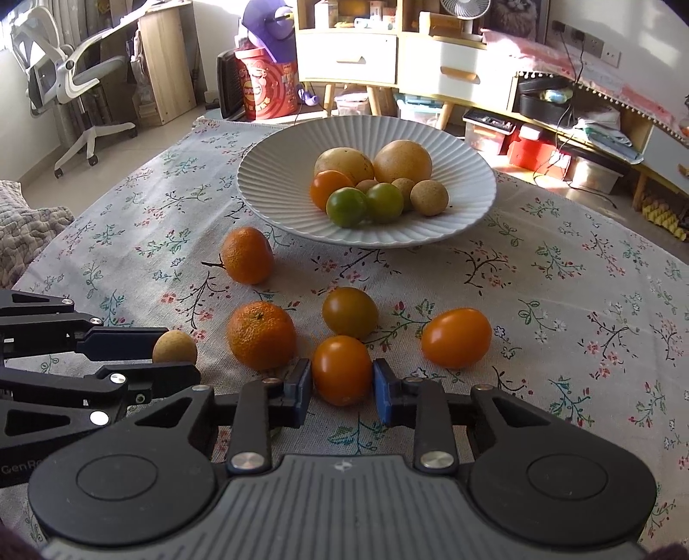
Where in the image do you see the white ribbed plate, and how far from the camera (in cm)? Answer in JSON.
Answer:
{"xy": [276, 190], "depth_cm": 23.9}

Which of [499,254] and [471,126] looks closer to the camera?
[499,254]

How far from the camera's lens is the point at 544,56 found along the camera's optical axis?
0.636m

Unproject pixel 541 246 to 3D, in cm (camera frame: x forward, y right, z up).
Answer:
(23.1, 16.9, 3.9)

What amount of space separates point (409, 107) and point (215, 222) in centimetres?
104.0

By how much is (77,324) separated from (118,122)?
6.608 ft

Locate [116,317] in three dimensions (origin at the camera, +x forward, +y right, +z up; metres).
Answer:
(0.191, -0.163, -0.018)

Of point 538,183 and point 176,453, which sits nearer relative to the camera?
point 176,453

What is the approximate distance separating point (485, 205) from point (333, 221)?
0.107 metres

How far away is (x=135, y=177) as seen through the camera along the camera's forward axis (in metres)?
0.324

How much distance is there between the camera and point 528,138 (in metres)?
0.873

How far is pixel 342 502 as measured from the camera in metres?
0.044

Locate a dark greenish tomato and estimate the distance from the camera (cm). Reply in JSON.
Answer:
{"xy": [350, 312], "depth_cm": 17.1}

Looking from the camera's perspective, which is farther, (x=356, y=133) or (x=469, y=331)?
(x=356, y=133)

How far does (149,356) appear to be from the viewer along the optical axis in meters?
0.149

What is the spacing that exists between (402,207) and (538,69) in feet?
3.138

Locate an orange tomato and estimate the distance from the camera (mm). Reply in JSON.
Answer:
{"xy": [341, 369], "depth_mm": 130}

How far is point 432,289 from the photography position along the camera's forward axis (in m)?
0.199

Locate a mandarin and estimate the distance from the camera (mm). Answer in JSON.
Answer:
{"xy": [262, 335], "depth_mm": 156}

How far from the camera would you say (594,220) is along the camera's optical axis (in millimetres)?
258

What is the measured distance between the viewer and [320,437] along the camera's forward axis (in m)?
0.146
